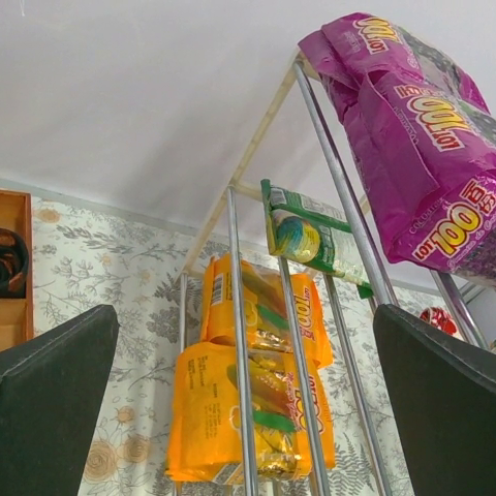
In order to align with the green bag at pixel (311, 241), should the arm translate left or right?
=> right
How much does the wrist need to advance for the fingertips to be even with the green bag at pixel (311, 241)?
=> 228 millimetres
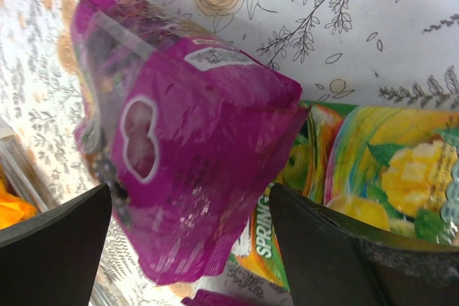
In order to align with the yellow-green bag at pixel (377, 172), should the arm translate left or right?
=> right
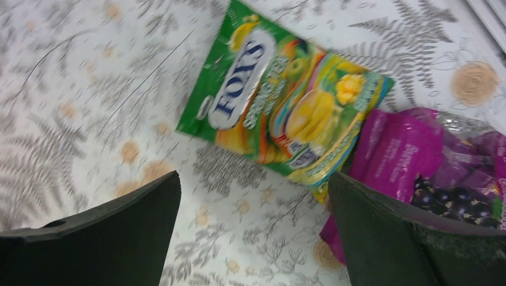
In order to align with the loose purple bag at pixel (417, 173), should the arm translate left or right?
=> right
